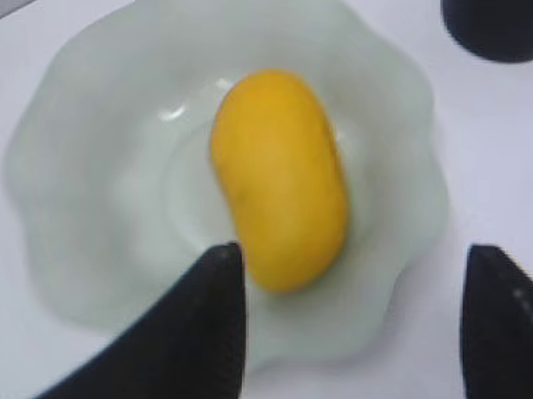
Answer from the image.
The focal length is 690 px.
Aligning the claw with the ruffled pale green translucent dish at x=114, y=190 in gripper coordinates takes 0.124m left and 0.098m down.
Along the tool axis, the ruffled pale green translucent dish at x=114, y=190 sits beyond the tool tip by 0.233m.
